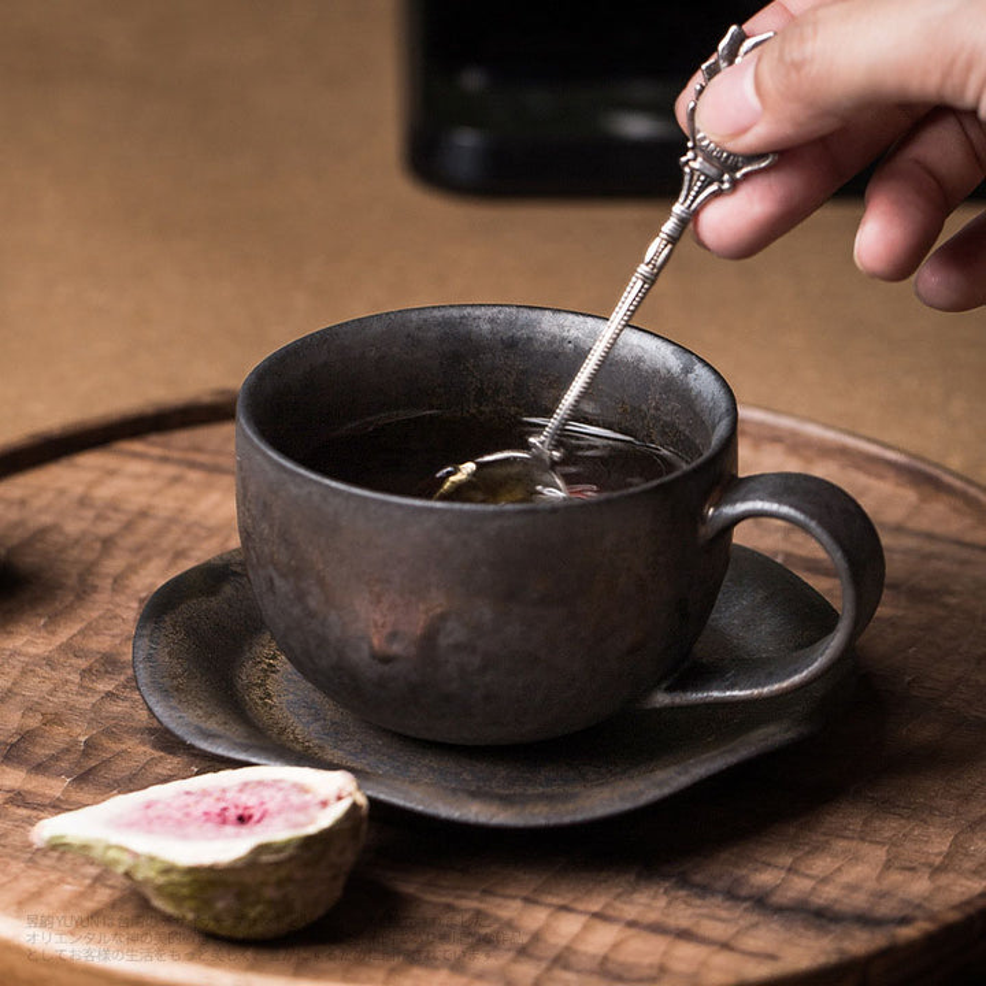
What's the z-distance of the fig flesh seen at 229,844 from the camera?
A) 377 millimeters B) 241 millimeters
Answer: A
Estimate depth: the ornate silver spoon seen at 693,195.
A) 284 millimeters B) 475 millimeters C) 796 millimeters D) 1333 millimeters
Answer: B
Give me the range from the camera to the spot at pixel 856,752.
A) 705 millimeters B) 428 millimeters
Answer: B
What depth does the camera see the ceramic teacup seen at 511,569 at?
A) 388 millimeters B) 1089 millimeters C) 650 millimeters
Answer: A
